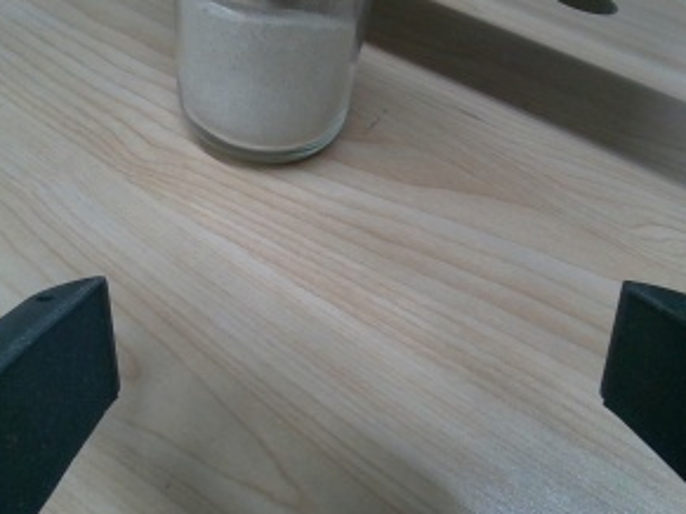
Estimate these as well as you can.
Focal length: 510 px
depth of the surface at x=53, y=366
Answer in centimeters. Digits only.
7.2
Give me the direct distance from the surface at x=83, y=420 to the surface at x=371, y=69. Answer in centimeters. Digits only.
23.2
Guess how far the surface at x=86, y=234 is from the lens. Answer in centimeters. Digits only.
16.2
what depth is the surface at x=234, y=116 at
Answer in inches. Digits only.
7.1
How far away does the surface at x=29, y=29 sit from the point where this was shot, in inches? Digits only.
9.3
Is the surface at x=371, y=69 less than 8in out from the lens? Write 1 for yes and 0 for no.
0
